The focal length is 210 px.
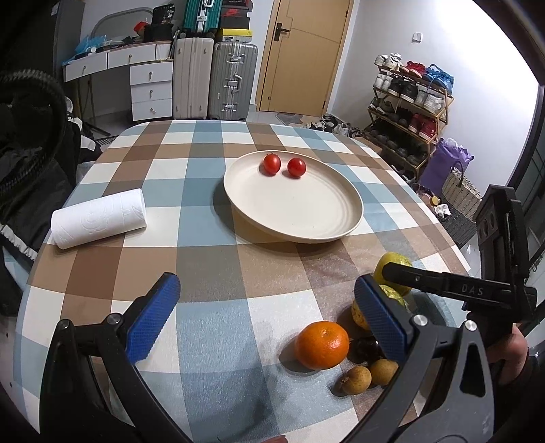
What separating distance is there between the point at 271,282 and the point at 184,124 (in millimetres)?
491

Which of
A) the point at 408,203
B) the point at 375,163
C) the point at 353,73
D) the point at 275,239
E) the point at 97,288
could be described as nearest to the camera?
the point at 97,288

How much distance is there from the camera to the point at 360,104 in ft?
6.990

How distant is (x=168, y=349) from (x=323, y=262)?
20.2cm

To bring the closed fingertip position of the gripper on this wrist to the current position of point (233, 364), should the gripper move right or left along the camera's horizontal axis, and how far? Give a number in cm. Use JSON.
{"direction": "left", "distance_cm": 3.0}

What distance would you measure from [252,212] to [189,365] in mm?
209

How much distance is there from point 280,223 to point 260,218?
0.095ft

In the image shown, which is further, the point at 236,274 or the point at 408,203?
the point at 408,203

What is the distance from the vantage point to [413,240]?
31.6 centimetres

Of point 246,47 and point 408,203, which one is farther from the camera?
point 246,47

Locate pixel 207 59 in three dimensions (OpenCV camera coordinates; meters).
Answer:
(-0.483, -1.251, 1.301)

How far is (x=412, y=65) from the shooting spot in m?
1.132

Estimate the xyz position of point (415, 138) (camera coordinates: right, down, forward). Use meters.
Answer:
(1.320, -0.672, 1.429)

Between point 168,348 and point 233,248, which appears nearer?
point 168,348

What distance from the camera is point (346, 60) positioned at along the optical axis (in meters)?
2.144

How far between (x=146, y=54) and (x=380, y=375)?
2010mm

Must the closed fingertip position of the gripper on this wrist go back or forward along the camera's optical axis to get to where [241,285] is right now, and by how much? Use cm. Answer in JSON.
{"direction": "forward", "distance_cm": 8.1}

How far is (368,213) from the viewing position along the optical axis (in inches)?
13.83

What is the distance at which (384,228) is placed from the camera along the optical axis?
0.327 metres

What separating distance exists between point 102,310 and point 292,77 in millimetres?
2751

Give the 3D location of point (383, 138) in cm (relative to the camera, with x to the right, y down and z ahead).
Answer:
(107.2, -69.3, 162.6)

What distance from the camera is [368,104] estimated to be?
2.020 metres

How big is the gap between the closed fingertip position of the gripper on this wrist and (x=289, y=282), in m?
0.105

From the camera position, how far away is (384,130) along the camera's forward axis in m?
1.717

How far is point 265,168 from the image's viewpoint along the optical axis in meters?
0.370

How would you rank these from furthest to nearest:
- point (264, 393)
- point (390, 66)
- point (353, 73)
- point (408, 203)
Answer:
1. point (353, 73)
2. point (390, 66)
3. point (408, 203)
4. point (264, 393)

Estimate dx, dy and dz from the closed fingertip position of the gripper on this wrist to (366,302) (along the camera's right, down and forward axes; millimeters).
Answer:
(51, 11, -38)
